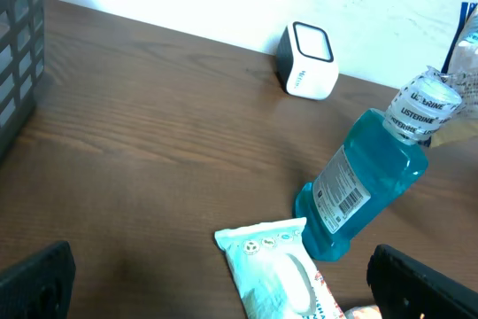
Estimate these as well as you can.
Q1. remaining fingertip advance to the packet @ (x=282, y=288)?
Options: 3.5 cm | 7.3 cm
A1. 7.3 cm

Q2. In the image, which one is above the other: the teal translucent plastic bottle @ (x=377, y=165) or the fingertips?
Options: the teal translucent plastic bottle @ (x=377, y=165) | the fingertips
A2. the teal translucent plastic bottle @ (x=377, y=165)

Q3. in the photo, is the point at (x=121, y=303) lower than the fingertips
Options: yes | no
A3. yes

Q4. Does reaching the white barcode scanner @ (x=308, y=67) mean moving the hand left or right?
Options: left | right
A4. right

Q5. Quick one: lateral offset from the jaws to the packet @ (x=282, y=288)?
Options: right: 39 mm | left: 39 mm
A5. right: 39 mm

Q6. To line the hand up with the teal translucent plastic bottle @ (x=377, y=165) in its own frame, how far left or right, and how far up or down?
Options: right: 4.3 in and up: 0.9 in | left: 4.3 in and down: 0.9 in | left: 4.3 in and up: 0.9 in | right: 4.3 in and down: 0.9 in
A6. right: 4.3 in and down: 0.9 in

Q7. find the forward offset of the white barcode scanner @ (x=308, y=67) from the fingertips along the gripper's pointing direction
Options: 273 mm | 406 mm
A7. 406 mm

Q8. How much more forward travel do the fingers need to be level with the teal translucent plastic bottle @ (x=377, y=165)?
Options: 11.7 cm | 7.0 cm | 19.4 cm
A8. 11.7 cm

